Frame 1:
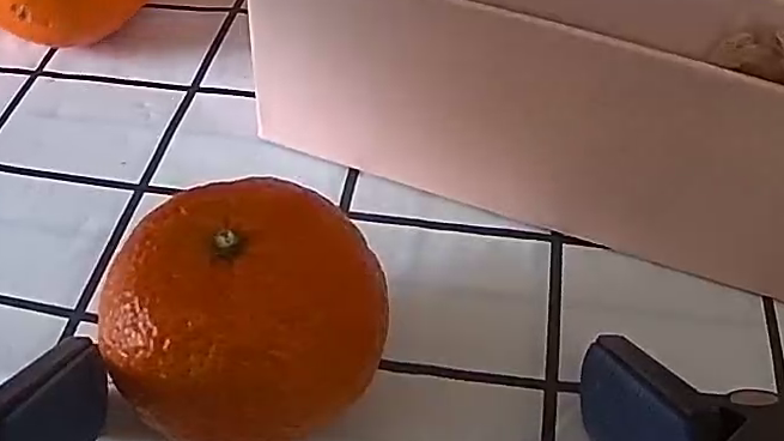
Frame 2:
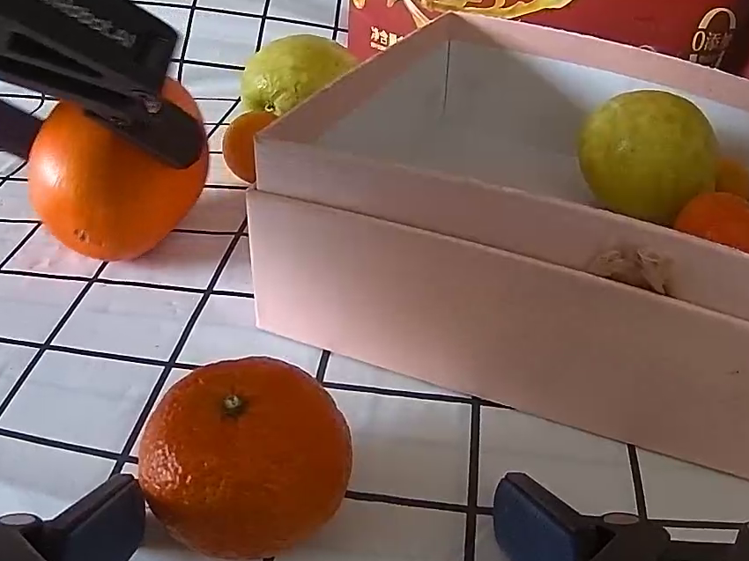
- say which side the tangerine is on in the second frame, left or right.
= left
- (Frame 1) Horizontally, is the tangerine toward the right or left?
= left
